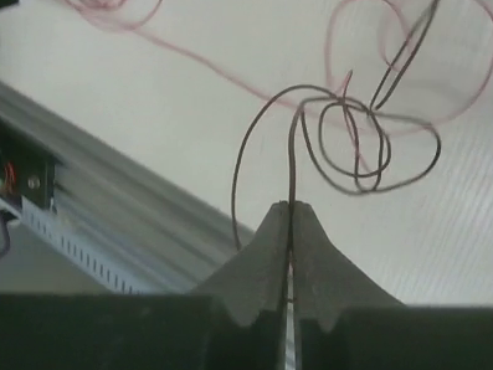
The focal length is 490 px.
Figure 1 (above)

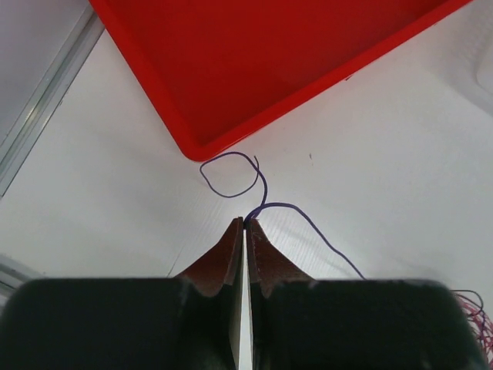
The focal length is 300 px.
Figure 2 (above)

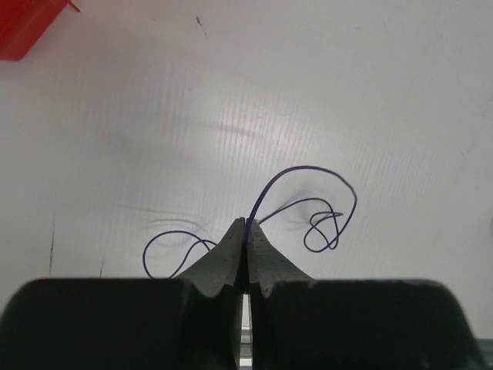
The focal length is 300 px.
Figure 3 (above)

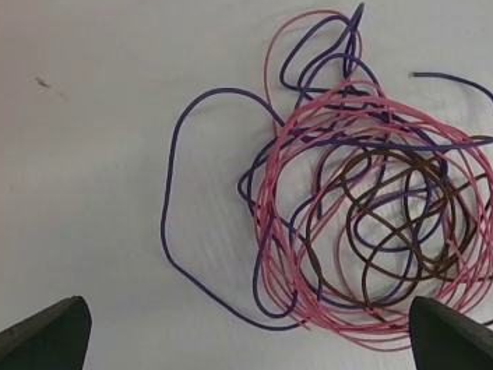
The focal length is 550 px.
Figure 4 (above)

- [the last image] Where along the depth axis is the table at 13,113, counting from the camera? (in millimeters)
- 260 mm
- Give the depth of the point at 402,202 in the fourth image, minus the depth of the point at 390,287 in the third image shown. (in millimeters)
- 218 mm
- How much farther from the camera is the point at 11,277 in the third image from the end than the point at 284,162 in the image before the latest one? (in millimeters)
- 65 mm
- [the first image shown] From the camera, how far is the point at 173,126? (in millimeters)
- 421 mm
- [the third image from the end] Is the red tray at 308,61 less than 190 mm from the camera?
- no
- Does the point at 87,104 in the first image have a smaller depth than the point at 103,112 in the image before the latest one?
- no
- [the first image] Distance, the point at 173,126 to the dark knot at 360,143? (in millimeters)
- 172 mm
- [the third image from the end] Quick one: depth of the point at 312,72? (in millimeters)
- 376 mm
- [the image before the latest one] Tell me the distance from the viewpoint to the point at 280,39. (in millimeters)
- 246 mm
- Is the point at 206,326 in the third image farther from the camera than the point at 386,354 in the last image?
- no
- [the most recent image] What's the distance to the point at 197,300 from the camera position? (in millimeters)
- 253 mm
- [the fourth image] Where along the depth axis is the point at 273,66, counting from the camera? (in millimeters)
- 255 mm
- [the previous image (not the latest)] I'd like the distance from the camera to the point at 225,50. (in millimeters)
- 242 mm
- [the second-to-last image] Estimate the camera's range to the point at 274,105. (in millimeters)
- 260 mm
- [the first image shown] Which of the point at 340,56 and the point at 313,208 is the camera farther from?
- the point at 313,208
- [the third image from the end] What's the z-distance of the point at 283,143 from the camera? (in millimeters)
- 373 mm
